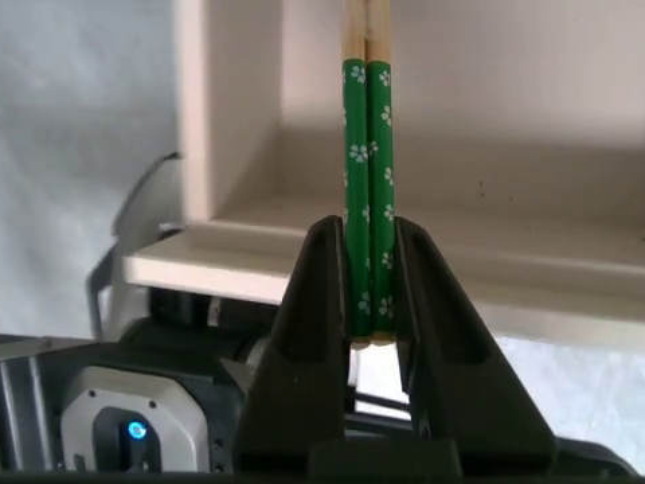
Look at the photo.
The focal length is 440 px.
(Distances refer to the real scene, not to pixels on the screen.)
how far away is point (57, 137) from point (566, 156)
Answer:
92.7 cm
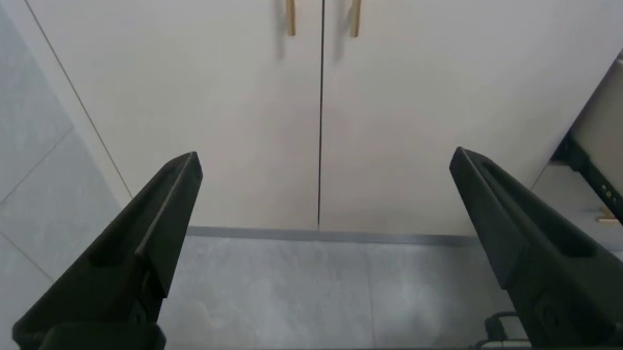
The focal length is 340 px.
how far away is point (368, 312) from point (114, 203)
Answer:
56.7 cm
